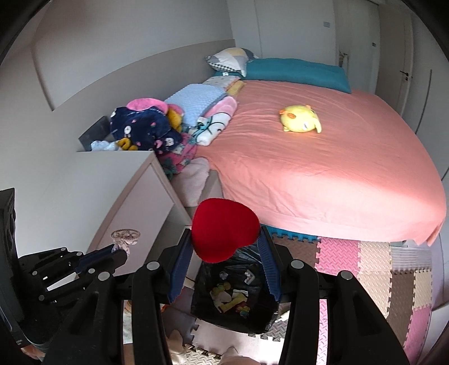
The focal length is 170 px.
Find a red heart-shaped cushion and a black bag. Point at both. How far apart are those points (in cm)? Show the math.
Red heart-shaped cushion: pixel (223, 225), depth: about 11.1 cm
Black bag: pixel (262, 304), depth: about 62.3 cm
Gap across the image: about 51.0 cm
Depth gap = 62.3 - 11.1 = 51.2 cm
Straight-line distance = sqrt(gap across the image^2 + depth gap^2) = sqrt(51.0^2 + 51.2^2) = 72.3 cm
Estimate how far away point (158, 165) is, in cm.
38.3
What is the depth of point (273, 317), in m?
0.488
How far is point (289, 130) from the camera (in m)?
0.795
